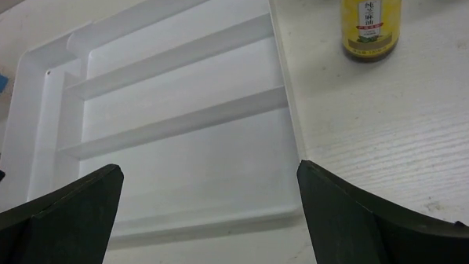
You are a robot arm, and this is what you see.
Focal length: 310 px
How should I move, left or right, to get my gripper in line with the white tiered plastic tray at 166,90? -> left
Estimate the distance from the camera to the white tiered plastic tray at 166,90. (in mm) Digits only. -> 351
